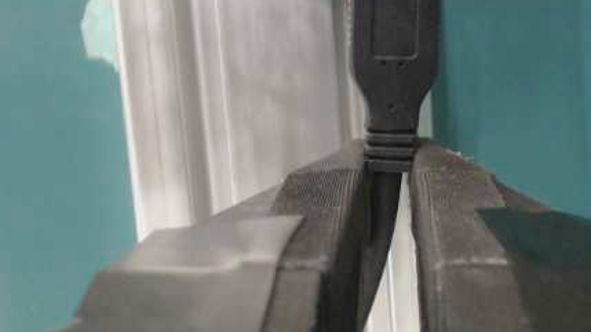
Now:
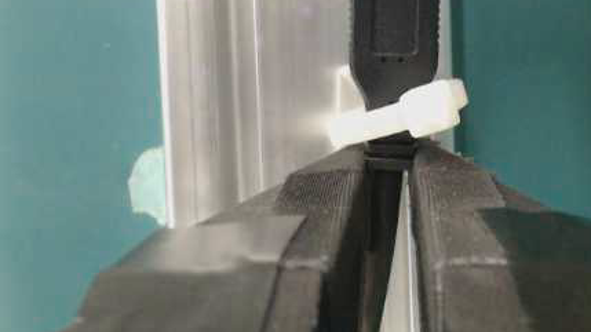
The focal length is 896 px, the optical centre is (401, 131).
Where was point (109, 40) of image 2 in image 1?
out of view
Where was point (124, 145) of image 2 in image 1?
out of view
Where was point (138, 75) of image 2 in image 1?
out of view
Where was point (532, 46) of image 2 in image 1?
out of view
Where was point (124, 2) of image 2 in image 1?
out of view
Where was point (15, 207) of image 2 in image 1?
out of view
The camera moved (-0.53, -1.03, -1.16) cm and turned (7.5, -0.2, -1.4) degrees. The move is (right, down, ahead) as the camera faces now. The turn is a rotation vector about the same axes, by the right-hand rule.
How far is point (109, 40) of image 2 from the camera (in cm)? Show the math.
Match in image 1: out of view, so can't triangulate
Depth ≈ 20.0 cm
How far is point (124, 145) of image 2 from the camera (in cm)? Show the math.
Match in image 1: out of view, so can't triangulate
Depth ≈ 20.2 cm
